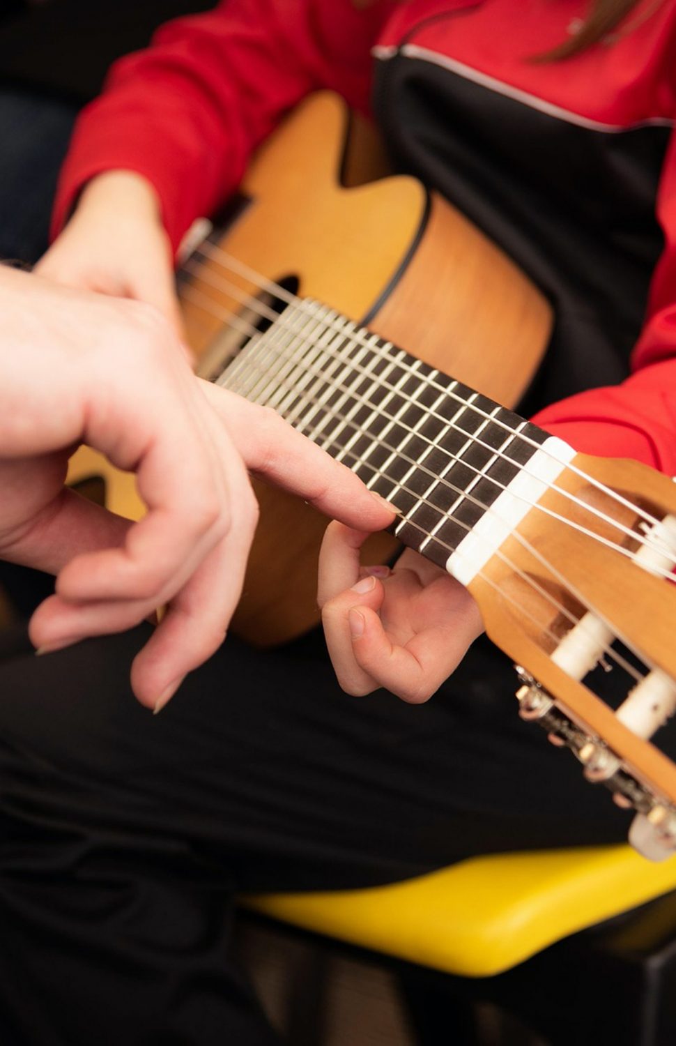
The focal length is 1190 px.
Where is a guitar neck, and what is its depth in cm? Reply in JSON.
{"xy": [403, 432], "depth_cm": 75.2}
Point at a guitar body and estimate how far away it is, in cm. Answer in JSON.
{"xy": [362, 282], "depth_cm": 90.9}
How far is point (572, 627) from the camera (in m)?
0.649
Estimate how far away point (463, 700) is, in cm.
83.5
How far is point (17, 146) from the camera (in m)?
1.134
